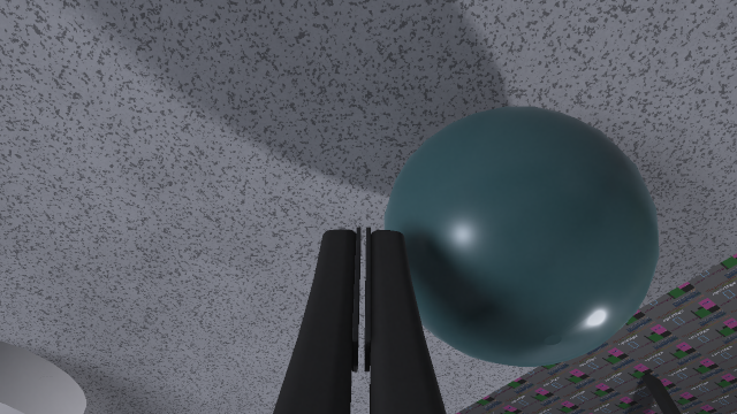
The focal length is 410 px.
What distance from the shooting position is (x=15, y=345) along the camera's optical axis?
19.6cm

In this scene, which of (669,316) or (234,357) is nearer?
(234,357)

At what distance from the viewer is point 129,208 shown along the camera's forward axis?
14.8 cm

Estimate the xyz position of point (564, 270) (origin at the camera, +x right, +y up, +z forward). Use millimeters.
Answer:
(37, -12, 78)

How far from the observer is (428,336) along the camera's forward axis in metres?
0.19

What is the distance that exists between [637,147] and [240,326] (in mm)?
173

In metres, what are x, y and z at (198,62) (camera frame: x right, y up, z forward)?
(-0.048, 0.041, 0.117)

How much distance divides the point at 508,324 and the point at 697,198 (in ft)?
0.37

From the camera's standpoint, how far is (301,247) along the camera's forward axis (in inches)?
6.27

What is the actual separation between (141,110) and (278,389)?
160mm

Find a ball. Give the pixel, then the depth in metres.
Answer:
(524, 235), 0.079 metres

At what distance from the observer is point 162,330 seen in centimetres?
19.0

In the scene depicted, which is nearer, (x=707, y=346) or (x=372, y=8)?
(x=372, y=8)

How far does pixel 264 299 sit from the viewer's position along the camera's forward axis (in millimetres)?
177

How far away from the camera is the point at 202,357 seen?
0.20 m

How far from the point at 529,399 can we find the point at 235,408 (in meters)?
1.85

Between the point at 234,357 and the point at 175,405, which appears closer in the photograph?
the point at 234,357

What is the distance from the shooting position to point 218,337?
0.633 ft
